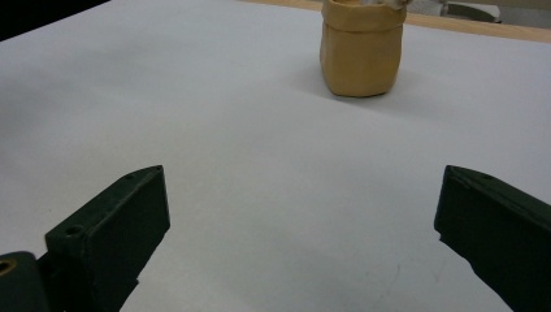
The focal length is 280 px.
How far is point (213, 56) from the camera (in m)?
0.338
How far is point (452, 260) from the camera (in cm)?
14.9
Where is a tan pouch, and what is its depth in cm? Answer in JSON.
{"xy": [360, 50], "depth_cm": 22.4}
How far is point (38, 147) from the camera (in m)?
0.245
